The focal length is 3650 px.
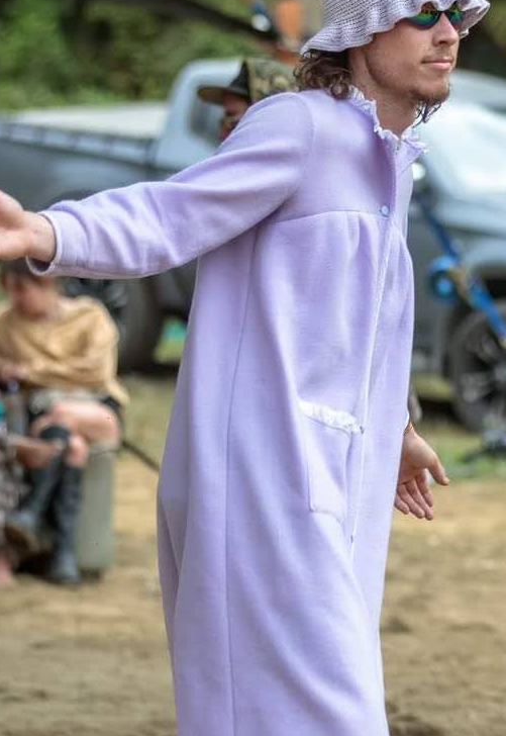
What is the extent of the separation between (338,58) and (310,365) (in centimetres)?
58

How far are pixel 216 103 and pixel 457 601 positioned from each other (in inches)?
179

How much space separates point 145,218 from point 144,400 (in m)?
17.6

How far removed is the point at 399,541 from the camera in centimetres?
1736

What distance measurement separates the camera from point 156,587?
15.1m

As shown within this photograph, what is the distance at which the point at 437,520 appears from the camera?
18.2 metres

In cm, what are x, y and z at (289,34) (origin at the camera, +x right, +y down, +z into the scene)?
(20, -184, 2023)

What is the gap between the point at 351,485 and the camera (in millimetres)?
5959

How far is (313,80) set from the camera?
20.1 ft

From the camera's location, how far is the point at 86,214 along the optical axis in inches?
220

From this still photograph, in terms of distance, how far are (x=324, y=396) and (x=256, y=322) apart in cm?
17

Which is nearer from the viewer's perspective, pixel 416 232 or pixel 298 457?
pixel 298 457

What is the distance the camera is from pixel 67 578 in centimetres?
1496

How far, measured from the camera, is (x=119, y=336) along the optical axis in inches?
962

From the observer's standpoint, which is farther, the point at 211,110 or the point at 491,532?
the point at 211,110

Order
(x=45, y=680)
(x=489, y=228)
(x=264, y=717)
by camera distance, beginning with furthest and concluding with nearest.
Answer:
(x=489, y=228), (x=45, y=680), (x=264, y=717)

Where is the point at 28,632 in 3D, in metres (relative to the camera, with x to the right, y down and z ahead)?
(-0.82, 0.97, 13.38)

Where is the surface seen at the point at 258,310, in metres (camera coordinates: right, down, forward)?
(0.01, -0.09, 5.86)

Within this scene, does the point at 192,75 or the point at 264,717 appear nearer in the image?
the point at 264,717

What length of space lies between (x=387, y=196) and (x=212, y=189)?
0.45 m

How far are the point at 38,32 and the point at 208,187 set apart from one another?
132 feet

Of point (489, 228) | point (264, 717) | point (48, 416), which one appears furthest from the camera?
point (489, 228)

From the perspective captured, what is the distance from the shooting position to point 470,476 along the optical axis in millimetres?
19726
